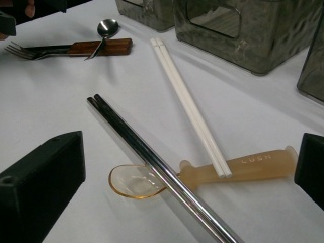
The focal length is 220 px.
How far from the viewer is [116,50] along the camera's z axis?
1.016 feet

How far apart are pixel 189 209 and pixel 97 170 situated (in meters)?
0.08

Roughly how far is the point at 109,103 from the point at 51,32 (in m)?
0.28

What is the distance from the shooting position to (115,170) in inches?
6.90

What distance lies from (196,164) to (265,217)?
0.187 ft

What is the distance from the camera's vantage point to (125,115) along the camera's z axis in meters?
0.22

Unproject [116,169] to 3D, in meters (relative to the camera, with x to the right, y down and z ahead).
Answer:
(-0.036, 0.038, 0.175)

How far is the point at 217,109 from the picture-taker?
8.01 inches

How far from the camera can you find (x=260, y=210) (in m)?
0.14

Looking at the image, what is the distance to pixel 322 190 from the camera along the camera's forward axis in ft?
0.25

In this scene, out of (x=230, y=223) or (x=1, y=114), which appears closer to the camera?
(x=230, y=223)

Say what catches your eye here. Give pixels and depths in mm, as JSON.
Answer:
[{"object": "amber translucent spoon", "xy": [206, 175], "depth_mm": 150}]

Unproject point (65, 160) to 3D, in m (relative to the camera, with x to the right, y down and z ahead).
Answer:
(-0.033, 0.013, 0.076)

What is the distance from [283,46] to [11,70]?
37.1cm

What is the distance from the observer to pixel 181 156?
6.84 inches

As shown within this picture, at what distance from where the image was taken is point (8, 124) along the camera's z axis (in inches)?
9.60

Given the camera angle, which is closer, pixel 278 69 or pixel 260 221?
pixel 260 221
